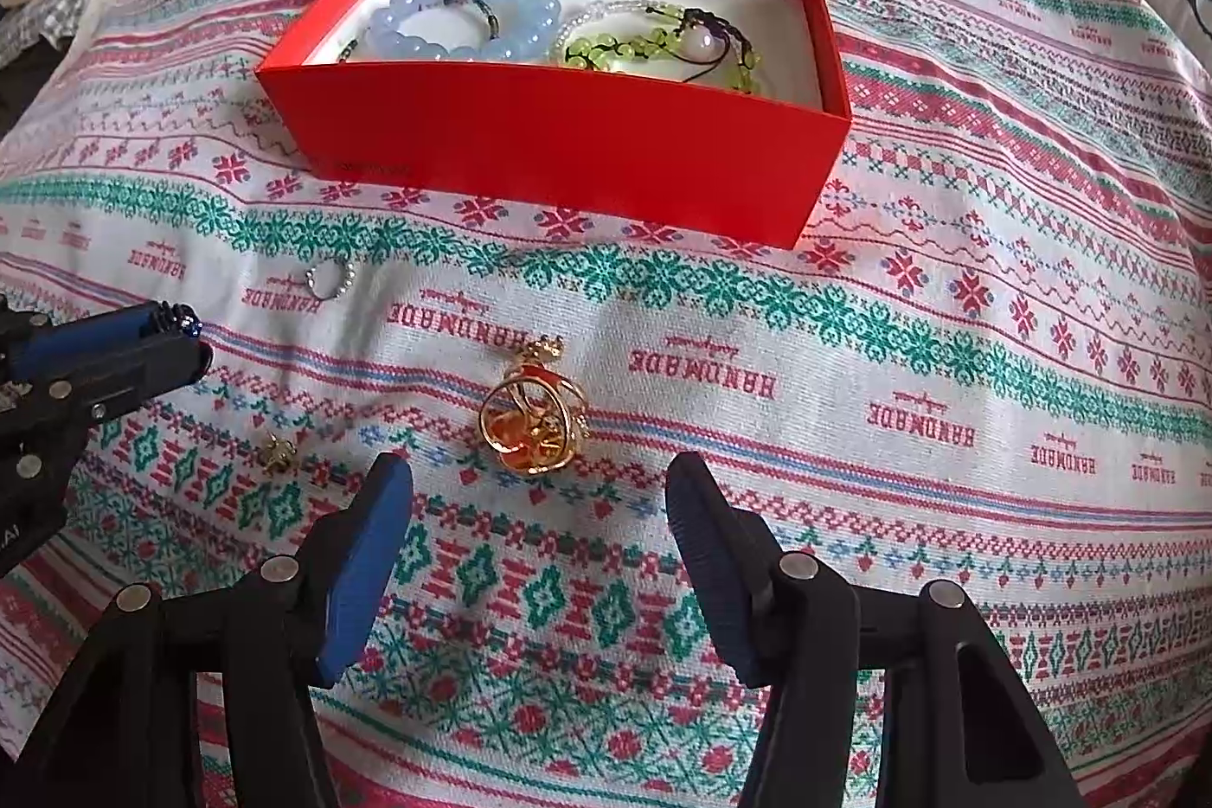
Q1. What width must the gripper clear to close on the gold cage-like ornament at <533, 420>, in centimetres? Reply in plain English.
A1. The width across the gold cage-like ornament at <533, 420> works out to 2.7 centimetres.

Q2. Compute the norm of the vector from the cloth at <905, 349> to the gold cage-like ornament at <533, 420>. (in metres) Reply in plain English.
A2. The vector from the cloth at <905, 349> to the gold cage-like ornament at <533, 420> has a length of 0.113 metres.

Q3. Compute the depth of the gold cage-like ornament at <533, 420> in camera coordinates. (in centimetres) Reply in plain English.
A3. The camera is separated from the gold cage-like ornament at <533, 420> by 12.9 centimetres.

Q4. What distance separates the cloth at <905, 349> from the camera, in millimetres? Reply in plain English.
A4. The distance between the lens and the cloth at <905, 349> is 134 millimetres.

